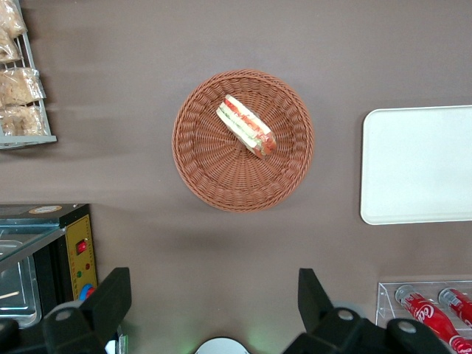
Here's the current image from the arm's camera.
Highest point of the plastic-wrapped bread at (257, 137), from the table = 13.9 cm
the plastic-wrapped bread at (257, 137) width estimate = 5.0 cm
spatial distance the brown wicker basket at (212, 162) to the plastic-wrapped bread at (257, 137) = 16.6 cm
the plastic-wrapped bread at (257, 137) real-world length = 14.1 cm
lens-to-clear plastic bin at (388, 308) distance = 71.9 cm
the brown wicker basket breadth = 29.1 cm
